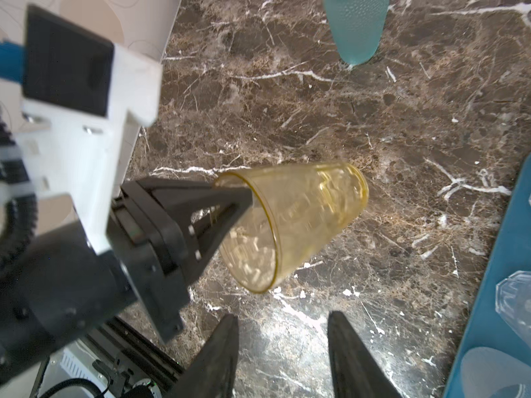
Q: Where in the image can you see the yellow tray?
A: I can't see the yellow tray here.
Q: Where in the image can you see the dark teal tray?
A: (496, 249)
